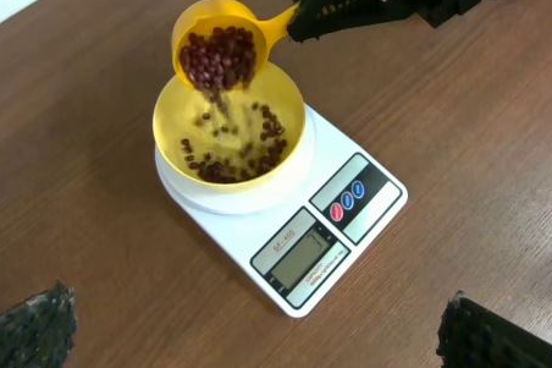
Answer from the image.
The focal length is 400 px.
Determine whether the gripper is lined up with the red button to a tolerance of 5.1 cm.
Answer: Nope.
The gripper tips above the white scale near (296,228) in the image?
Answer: Nope.
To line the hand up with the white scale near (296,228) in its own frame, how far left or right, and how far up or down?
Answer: 2.8 cm to the right; 11.6 cm down.
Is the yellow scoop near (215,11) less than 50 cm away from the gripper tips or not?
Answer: Yep.
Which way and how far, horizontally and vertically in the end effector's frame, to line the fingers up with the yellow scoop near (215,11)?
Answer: 2.9 cm to the left; 5.5 cm up.
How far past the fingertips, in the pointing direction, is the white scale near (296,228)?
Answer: 21.3 cm.
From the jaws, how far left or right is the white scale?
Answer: 2.8 cm to the right.
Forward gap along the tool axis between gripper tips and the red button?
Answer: 22.5 cm.
